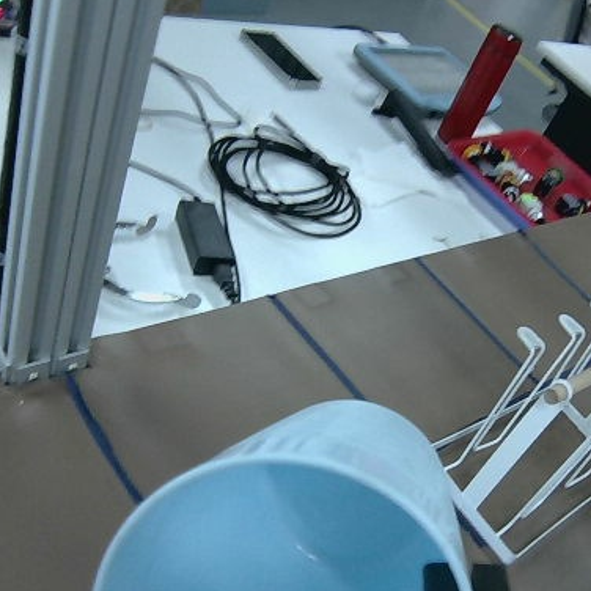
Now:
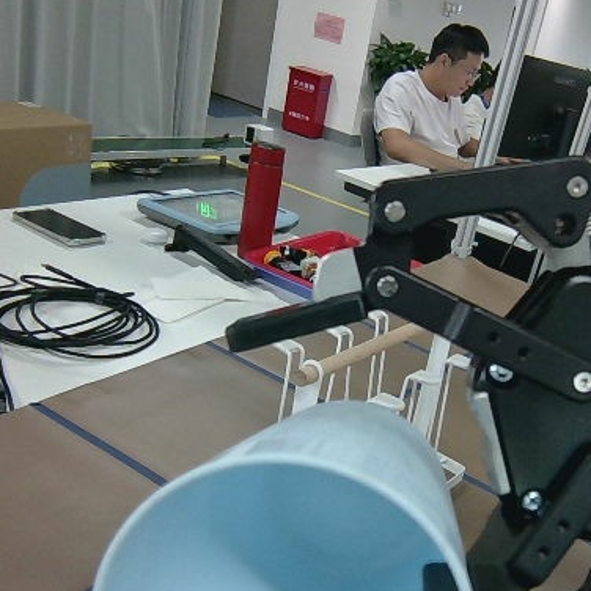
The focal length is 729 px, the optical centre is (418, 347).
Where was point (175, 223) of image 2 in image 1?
[389, 87]
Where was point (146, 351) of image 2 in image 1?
[348, 237]
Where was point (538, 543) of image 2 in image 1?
moved
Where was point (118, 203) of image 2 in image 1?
[336, 39]
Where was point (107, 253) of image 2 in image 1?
[321, 105]
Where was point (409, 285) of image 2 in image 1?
moved
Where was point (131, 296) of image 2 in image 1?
[341, 169]
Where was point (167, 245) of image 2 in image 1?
[375, 107]
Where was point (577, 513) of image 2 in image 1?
moved
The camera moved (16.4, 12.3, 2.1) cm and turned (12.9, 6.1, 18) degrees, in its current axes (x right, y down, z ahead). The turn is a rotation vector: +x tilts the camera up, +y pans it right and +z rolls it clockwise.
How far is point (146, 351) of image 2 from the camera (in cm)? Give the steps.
Same point in image 1: (348, 237)
Lens distortion: small
Corrected for the turn = (348, 237) rotated by (-12.9, -6.1, -18) degrees = (265, 439)
Disparity in x = 265 - 146 = 119 px
Pixels from centre = 265 - 418 = -153 px
Depth = (focal length * move right - pixels from centre * move ahead) / disparity = (729 * 16.4 - (-153) * 2.1) / 119 = (11955.6 - (-321.3)) / 119 = 12276.9 / 119 = 103.2 cm
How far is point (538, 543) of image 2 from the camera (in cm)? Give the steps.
Same point in image 1: it moved, so can't triangulate
Depth by eye: about 19.3 cm
